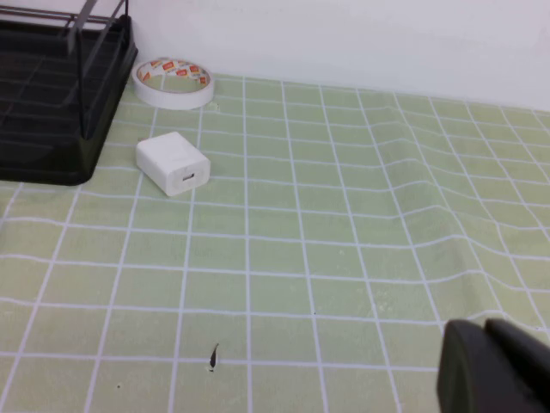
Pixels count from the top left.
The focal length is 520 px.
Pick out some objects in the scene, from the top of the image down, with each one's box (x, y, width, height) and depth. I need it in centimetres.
1. black dish rack: [0, 0, 138, 185], 56.2 cm
2. white tape roll: [131, 58, 83, 52], 61.0 cm
3. white charger box: [136, 132, 75, 64], 46.1 cm

